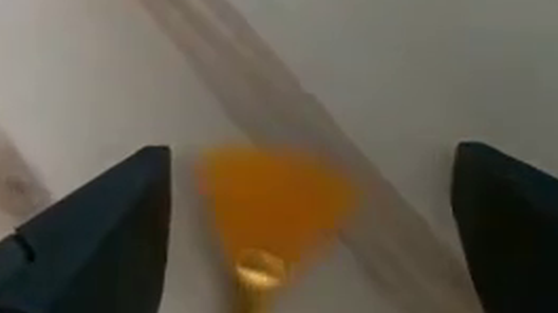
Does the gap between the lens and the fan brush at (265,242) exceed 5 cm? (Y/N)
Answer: Y
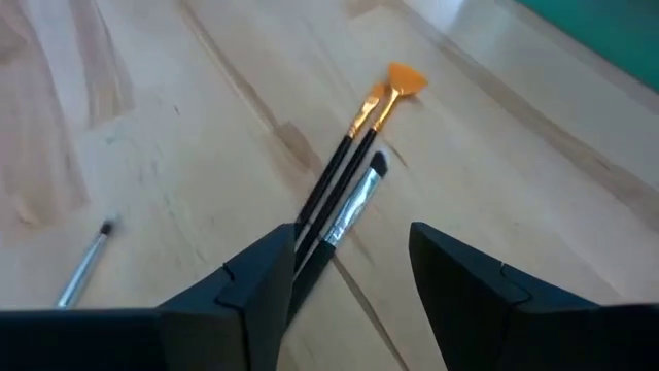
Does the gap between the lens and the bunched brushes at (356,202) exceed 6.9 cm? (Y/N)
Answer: Y
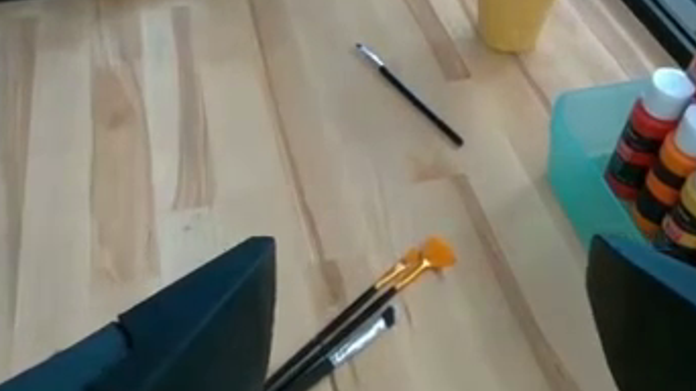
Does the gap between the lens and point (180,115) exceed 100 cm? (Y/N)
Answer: N
